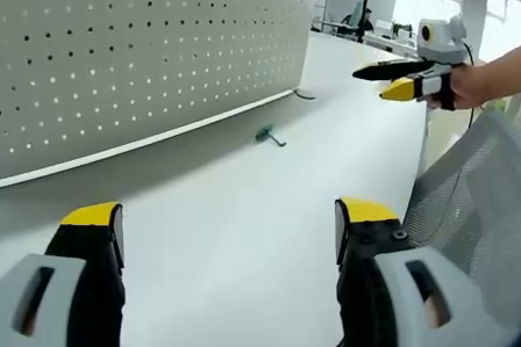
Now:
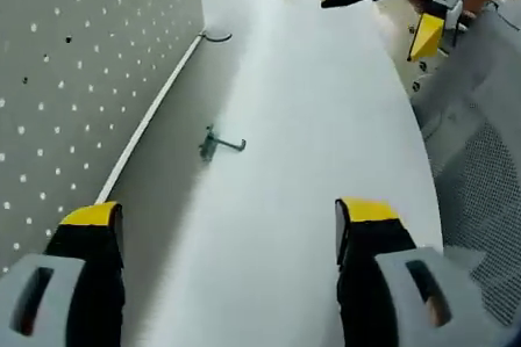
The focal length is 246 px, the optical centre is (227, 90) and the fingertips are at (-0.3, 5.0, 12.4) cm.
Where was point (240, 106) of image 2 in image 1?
[297, 129]
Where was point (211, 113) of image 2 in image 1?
[276, 124]
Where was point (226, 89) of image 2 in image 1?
[291, 120]
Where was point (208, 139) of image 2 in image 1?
[265, 132]
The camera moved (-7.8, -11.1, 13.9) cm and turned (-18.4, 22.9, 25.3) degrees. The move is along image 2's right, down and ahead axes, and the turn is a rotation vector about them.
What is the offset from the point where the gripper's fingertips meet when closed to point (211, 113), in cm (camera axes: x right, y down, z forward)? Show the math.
Match in image 1: (276, 124)
Lens distortion: small
Corrected for the turn = (276, 124) rotated by (18.4, -22.9, -25.3) degrees = (171, 43)
Disparity in y = 43 - 113 = -70 px
Pixels from centre = 43 - 90 = -47 px
Depth = (focal length * move down - pixels from centre * move ahead) / disparity = (246 * (-11.1) - (-47) * 13.9) / (-70) = (-2730.6 - (-653.3)) / (-70) = -2077.3 / (-70) = 29.7 cm
Right of the camera = (x - centre x) * depth / focal length = (211 - 227) * 29.7 / 246 = -1.9 cm
Down from the camera = (y - centre y) * depth / focal length = (113 - 90) * 29.7 / 246 = 2.8 cm
Offset = (right, down, depth) - fingertips = (-1.9, 2.8, 29.7) - (-0.3, 5.0, 12.4) = (-1.6, -2.2, 17.3) cm
Between the fingers? no
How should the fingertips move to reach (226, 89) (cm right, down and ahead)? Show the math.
Match in image 1: (291, 120)
Lens distortion: small
Corrected for the turn = (291, 120) rotated by (18.4, -22.9, -25.3) degrees = (183, 33)
Disparity in y = 33 - 89 = -56 px
Pixels from centre = 33 - 90 = -57 px
Depth = (focal length * move down - pixels from centre * move ahead) / disparity = (246 * (-11.1) - (-57) * 13.9) / (-56) = (-2730.6 - (-792.3)) / (-56) = -1938.3 / (-56) = 34.6 cm
Right of the camera ~ -0.2 cm
Down from the camera ~ 0.0 cm
Offset = (right, down, depth) - fingertips = (-0.2, 0.0, 34.6) - (-0.3, 5.0, 12.4) = (0.1, -5.0, 22.2) cm
Between the fingers? no
